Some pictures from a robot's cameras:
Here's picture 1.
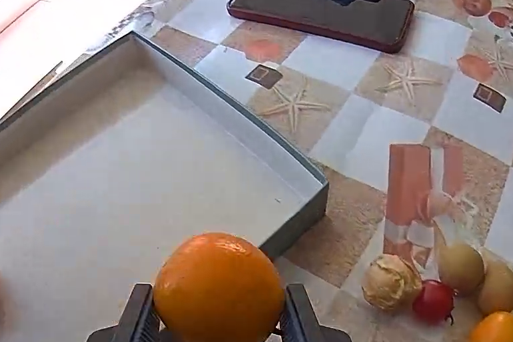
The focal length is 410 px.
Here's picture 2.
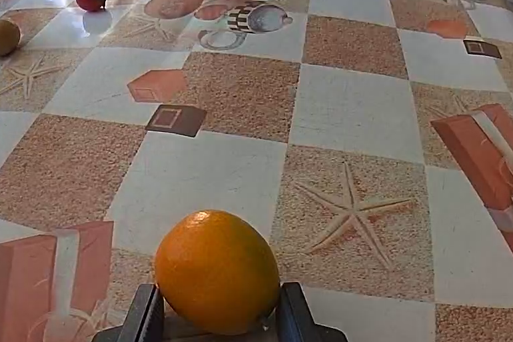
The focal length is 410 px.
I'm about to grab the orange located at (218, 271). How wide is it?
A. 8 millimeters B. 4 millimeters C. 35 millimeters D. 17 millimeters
C

